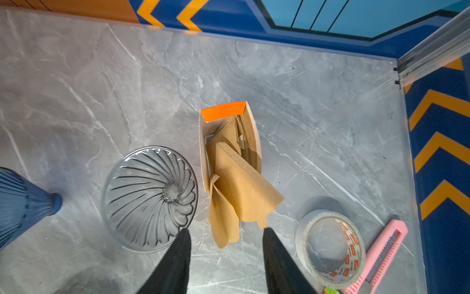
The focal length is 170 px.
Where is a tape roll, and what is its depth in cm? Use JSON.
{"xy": [352, 248], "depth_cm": 25.0}
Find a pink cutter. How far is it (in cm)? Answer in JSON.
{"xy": [381, 246], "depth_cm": 24.9}
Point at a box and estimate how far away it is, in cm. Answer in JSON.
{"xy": [223, 112], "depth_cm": 18.4}
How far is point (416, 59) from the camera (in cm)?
33.2
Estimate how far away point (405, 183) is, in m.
0.28
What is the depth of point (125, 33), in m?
0.33
